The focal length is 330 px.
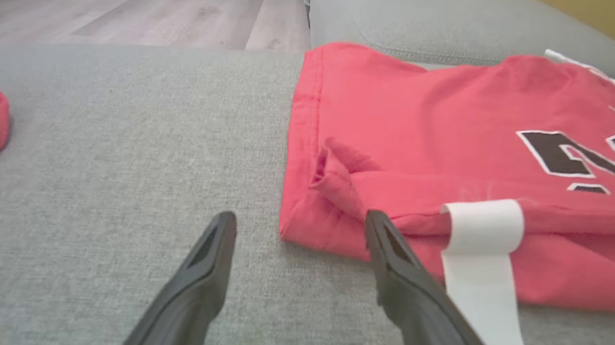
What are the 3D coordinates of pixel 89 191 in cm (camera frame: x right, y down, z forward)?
(-10.2, 0.9, 15.0)

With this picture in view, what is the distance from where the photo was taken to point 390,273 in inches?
3.24

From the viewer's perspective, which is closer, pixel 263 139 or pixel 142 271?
pixel 142 271

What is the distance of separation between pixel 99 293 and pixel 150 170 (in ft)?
0.223

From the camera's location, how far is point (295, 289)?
120 millimetres

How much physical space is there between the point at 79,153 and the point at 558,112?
1.011 ft

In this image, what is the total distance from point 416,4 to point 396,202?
1.980 feet

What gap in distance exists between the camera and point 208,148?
18.1 cm

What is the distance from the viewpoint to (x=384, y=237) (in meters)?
0.093

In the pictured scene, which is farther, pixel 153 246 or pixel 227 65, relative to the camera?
pixel 227 65

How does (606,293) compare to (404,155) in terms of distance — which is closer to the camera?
(606,293)

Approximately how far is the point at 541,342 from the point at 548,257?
31 millimetres

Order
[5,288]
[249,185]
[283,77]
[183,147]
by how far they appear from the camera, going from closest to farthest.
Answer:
[5,288]
[249,185]
[183,147]
[283,77]

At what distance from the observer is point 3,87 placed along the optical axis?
0.227 metres

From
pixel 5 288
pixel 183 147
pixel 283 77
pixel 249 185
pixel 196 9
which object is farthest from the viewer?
pixel 196 9

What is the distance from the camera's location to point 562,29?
0.603 m

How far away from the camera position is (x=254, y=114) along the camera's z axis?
21.3 cm

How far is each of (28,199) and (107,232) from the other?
1.83 inches

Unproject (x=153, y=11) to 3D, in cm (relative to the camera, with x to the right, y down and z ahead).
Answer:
(-77.8, -81.6, 169.4)

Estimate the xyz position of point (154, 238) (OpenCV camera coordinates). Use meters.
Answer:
(-0.063, 0.027, 0.133)

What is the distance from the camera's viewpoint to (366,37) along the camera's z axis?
21.75 inches

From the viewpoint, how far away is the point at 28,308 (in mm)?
107

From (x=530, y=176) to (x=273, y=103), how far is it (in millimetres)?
158
